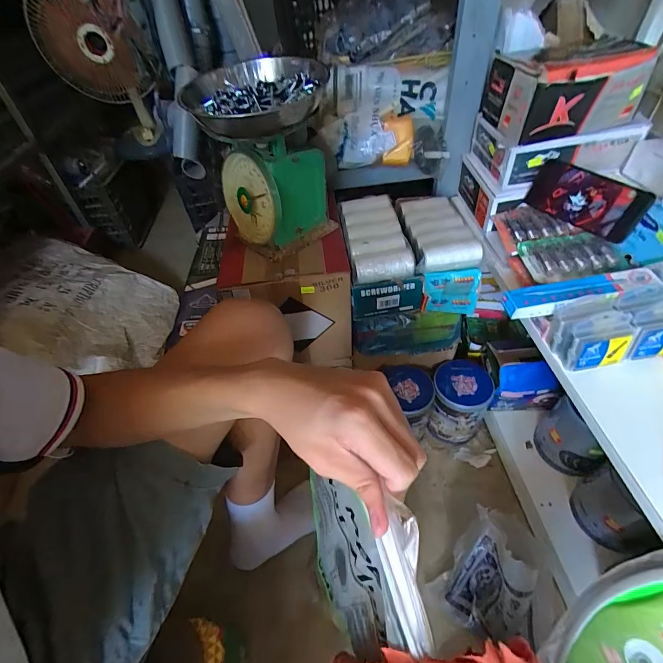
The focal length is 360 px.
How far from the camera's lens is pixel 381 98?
67.3 centimetres

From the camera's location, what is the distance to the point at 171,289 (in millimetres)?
1171

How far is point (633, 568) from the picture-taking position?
35.2 cm

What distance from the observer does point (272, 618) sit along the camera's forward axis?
0.586 metres

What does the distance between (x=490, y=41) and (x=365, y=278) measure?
46.9 cm

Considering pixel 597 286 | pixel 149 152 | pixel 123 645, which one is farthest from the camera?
pixel 149 152

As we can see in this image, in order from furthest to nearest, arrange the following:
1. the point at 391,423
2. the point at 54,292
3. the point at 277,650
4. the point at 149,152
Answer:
1. the point at 149,152
2. the point at 54,292
3. the point at 277,650
4. the point at 391,423

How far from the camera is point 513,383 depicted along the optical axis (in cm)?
66.9

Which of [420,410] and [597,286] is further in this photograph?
[420,410]

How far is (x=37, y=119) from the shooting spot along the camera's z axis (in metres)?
1.125

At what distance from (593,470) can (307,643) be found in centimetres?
54.9

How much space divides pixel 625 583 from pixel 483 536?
227 mm

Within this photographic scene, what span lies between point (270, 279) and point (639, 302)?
0.503 metres

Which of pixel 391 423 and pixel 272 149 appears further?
pixel 272 149

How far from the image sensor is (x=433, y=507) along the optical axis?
0.703m

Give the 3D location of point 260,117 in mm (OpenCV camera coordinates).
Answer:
(-87, -262, 435)

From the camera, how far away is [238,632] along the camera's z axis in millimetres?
581

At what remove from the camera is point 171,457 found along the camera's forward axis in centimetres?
38.3

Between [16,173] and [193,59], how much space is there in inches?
44.73

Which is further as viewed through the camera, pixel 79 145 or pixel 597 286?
pixel 79 145

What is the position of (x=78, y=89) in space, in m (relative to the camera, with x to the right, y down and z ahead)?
(-0.932, -0.892, 1.310)

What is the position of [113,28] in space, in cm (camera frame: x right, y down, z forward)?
(-30.0, -41.7, 48.8)

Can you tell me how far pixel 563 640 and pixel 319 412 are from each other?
407 mm
